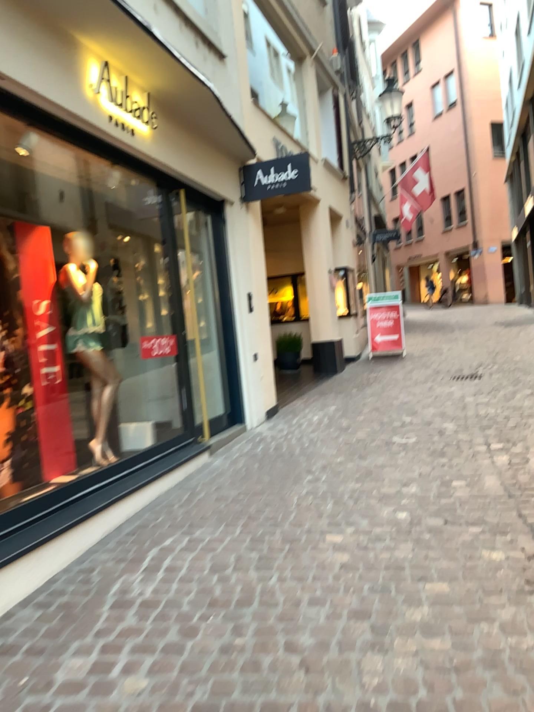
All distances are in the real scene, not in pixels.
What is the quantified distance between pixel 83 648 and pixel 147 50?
3327 millimetres

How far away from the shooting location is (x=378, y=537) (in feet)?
10.3

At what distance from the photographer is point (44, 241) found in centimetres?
416

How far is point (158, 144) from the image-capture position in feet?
14.4

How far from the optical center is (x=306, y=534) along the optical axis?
10.6 ft

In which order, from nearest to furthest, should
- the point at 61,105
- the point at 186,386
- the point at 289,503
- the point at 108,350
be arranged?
the point at 61,105
the point at 289,503
the point at 108,350
the point at 186,386

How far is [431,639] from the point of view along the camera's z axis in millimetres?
2195

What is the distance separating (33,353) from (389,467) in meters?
2.62

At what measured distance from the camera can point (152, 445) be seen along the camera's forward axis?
466 cm

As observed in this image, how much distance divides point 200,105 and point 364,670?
4034 mm

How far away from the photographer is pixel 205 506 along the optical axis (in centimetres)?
375

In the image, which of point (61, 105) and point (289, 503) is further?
point (289, 503)

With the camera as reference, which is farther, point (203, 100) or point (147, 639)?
point (203, 100)

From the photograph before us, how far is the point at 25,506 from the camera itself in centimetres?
309

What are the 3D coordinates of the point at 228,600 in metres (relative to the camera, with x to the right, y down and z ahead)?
(-0.16, 1.09, 2.58)

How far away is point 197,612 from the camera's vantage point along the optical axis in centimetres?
250

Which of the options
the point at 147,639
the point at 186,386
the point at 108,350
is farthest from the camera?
the point at 186,386

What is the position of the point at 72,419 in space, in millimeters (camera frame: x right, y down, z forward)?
(-1432, 531, 4402)

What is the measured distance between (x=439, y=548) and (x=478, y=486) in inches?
37.0

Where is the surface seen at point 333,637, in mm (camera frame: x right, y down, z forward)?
(258, 1094, 2254)

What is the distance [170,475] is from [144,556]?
1.34 meters

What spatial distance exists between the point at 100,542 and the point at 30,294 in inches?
70.4

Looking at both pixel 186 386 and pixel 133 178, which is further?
pixel 186 386
